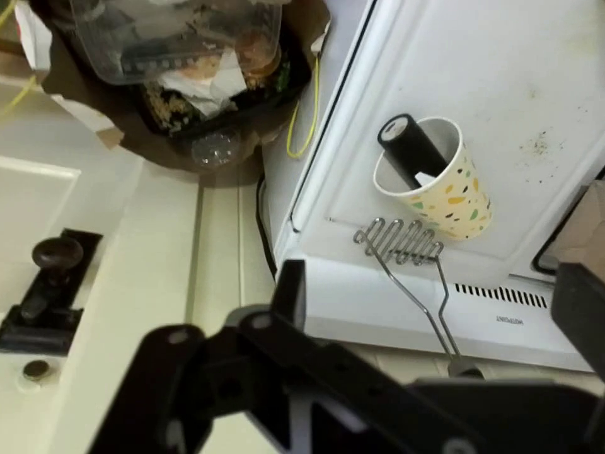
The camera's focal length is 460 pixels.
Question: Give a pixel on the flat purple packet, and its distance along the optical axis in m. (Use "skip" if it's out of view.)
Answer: skip

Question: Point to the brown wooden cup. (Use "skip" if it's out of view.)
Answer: skip

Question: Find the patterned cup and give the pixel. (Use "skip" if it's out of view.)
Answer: column 454, row 199

